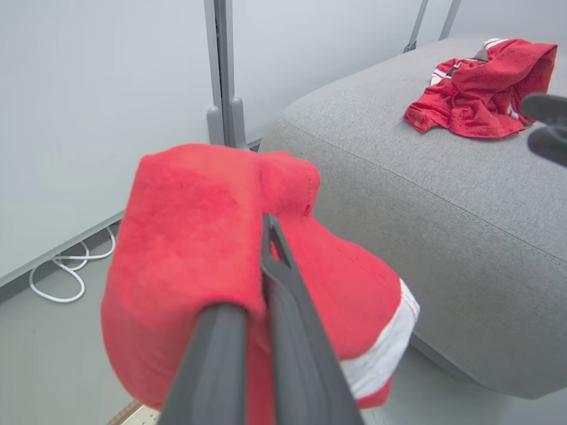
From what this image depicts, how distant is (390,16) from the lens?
3.735 feet

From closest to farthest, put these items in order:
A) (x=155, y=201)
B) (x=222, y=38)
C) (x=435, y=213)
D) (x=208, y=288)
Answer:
(x=208, y=288) → (x=155, y=201) → (x=435, y=213) → (x=222, y=38)

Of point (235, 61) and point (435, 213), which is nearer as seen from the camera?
point (435, 213)

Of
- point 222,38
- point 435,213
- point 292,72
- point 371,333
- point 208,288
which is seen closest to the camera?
point 208,288

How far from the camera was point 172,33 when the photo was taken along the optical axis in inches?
21.42

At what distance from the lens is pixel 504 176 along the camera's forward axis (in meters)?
0.358

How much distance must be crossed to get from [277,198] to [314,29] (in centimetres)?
92.1

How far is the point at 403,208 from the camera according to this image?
1.255ft

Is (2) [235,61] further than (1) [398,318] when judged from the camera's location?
Yes

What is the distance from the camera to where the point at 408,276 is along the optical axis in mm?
413

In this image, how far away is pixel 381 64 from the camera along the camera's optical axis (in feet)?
2.243

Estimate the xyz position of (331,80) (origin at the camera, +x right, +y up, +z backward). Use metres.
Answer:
(0.178, 0.495, -1.069)

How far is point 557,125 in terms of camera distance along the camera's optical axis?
0.126 meters

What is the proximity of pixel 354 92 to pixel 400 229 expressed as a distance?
27.4 cm

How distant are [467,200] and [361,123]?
7.28 inches

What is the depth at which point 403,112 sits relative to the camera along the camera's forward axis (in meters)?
0.455

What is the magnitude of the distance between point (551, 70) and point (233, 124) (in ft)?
2.145

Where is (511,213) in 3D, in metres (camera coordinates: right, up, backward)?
(0.256, -0.002, -0.333)

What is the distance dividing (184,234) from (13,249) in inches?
26.06

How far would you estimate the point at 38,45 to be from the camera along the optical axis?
1.297 feet

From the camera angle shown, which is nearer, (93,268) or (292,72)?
(93,268)

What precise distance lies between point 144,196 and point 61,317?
0.657 metres

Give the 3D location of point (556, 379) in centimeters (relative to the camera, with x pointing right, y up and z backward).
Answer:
(32.2, -19.7, -34.3)
